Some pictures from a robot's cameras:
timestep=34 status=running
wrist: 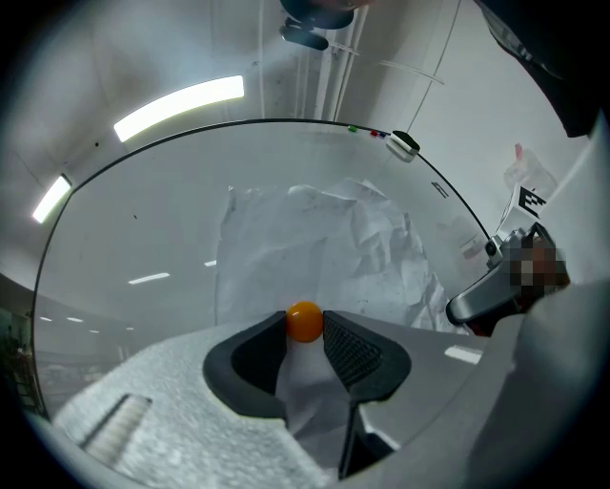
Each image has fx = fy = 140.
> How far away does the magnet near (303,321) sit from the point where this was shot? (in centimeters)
9.9 centimetres
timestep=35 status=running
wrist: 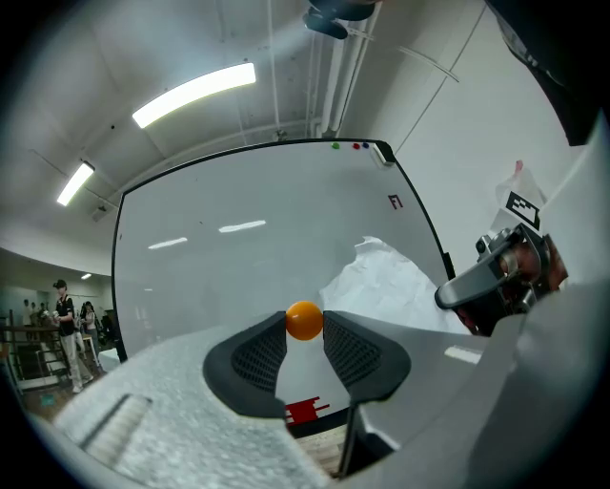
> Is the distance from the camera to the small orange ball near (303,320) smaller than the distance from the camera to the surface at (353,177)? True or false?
true
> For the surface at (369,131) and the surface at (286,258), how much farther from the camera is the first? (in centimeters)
105.2 centimetres
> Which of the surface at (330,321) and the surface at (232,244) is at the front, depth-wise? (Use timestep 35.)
the surface at (330,321)
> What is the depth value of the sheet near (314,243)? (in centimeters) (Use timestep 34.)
14.6 centimetres
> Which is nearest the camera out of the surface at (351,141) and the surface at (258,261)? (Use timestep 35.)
the surface at (258,261)
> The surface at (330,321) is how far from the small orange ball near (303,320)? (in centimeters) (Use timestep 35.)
2.1 centimetres
